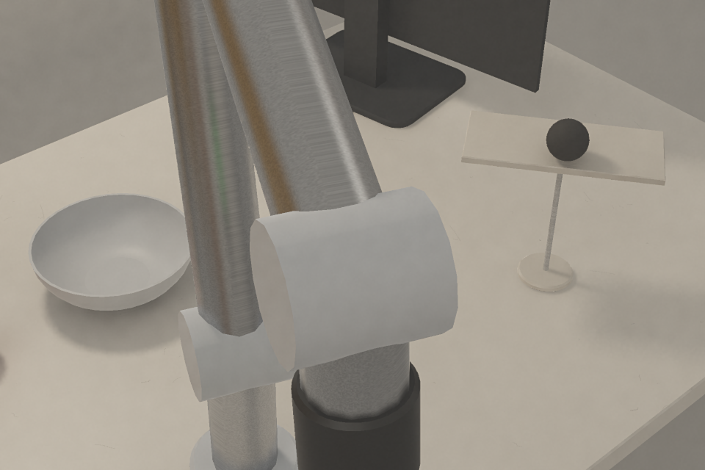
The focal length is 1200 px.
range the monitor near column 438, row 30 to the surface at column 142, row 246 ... 48 centimetres
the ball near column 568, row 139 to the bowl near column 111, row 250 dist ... 53 centimetres
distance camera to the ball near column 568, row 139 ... 119 centimetres
